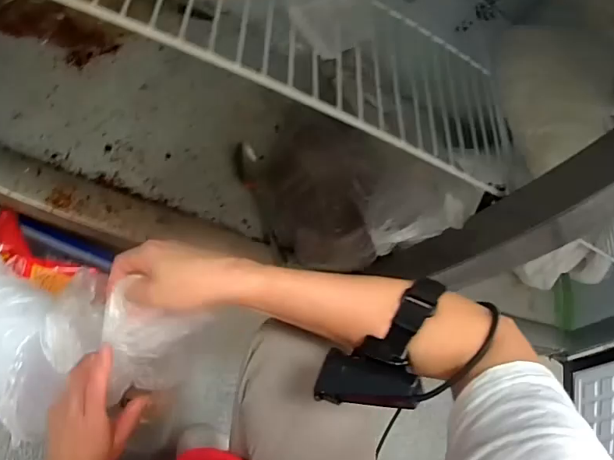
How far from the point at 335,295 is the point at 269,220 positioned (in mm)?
326

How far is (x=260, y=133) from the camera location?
721 millimetres

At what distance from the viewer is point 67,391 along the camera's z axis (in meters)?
0.38

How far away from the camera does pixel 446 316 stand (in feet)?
1.10

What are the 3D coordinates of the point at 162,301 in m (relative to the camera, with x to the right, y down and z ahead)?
(-0.116, 0.061, 0.379)

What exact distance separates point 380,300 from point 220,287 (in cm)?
12.3

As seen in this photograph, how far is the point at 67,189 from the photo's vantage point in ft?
1.70

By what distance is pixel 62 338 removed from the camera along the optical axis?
429mm

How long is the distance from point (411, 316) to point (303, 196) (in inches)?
13.09

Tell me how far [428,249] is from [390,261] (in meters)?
0.06

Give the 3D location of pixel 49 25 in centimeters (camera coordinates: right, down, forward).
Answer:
(-35.6, -28.7, 55.8)

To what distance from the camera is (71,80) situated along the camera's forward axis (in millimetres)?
573

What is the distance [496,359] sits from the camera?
30.5 cm

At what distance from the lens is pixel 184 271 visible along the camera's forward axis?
1.204 feet

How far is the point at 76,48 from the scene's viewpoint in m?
0.59

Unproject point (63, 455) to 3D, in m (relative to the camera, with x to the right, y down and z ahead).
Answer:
(-0.209, 0.225, 0.376)
